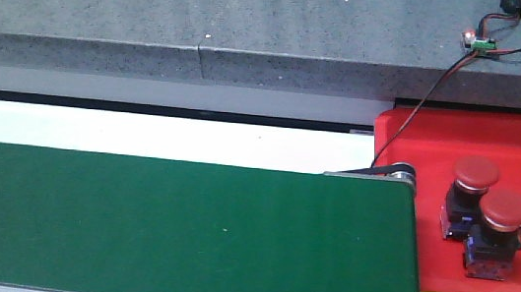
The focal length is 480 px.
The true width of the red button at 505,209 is 3.5 centimetres.
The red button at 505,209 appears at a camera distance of 37.6 centimetres.
